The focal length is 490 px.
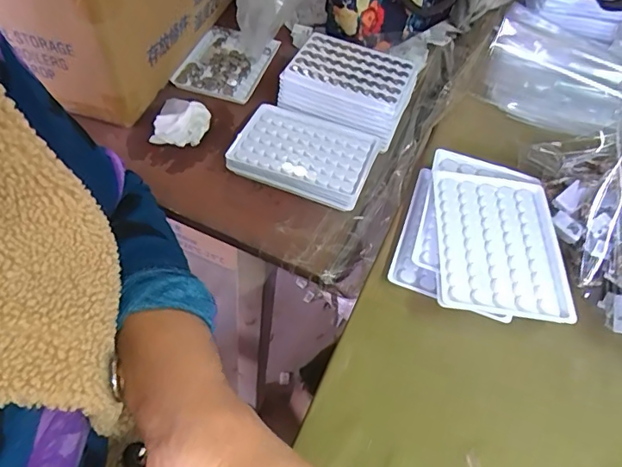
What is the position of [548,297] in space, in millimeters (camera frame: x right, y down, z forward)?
(169, 46, 350)

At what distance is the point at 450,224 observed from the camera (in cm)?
38.4

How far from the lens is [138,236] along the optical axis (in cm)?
34.3

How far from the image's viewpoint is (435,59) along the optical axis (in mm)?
614

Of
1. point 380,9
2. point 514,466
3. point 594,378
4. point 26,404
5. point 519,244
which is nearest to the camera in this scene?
point 26,404

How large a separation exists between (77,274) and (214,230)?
0.622 ft

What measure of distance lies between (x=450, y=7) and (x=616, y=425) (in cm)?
51.8

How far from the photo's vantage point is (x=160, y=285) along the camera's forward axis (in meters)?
0.300

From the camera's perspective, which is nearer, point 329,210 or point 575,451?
point 575,451

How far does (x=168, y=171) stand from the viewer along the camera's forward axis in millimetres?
474

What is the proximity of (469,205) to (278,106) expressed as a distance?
9.15 inches

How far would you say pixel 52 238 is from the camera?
0.831 ft

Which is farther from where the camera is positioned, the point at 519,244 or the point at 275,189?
the point at 275,189

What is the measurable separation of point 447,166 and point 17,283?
331mm

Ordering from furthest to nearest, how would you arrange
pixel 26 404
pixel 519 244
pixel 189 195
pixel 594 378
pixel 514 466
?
pixel 189 195 > pixel 519 244 > pixel 594 378 > pixel 514 466 > pixel 26 404

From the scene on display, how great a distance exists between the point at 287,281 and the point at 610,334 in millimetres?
911

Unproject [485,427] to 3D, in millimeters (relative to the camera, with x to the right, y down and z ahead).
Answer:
(111, 124, 313)

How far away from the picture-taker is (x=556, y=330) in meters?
0.359

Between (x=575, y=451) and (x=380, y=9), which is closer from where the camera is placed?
(x=575, y=451)

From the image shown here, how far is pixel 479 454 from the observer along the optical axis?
0.304 meters

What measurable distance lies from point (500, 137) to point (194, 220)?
0.303 m

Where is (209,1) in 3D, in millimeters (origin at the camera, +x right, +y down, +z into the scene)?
(-121, -277, 586)

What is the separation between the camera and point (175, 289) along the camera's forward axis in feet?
0.996
